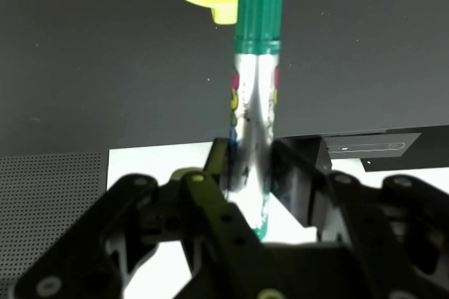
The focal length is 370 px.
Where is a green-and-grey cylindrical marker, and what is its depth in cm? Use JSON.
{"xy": [247, 155], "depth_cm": 15.7}
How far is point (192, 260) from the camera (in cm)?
11.4
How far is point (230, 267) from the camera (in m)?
0.08
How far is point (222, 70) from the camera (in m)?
0.38
